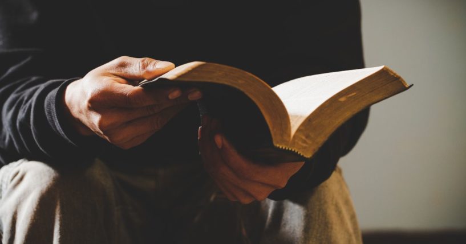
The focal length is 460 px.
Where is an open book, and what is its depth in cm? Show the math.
Position in the image: (283, 104)
Opposite edges: (139, 84), (406, 89)
Span in the image = sqrt((406 - 139)**2 + (89 - 84)**2) = 267 px
Physical span ~ 26.0 cm
Distance from the camera = focal length * physical span / span in the image = 460 * 26.0 / 267 = 44.8 cm
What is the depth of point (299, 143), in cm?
44.8
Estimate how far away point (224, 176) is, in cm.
53.8
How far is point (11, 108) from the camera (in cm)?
60.9
